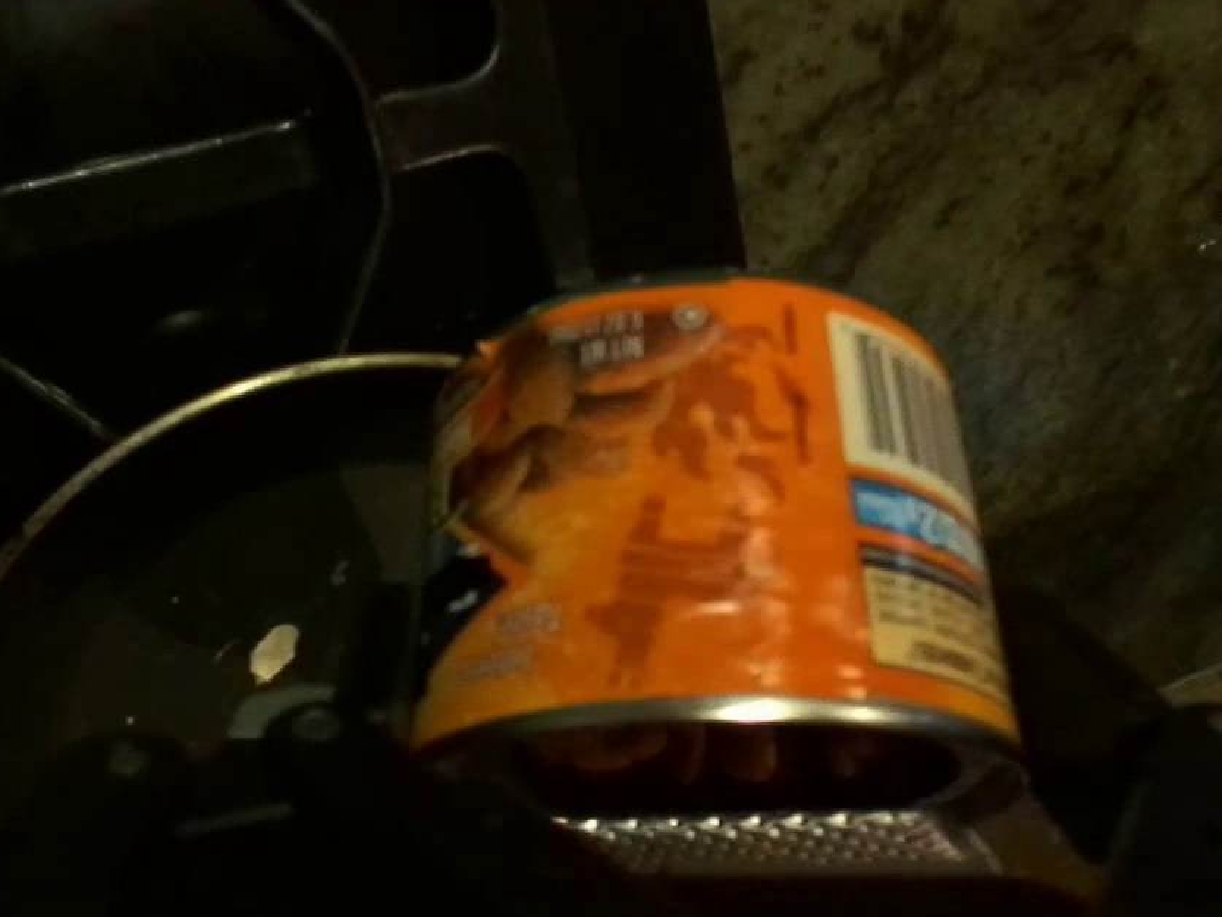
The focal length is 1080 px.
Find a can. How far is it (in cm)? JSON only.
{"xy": [710, 612], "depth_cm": 12.3}
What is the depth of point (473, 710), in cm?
12.7
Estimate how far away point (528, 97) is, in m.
0.288
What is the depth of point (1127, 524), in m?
0.453
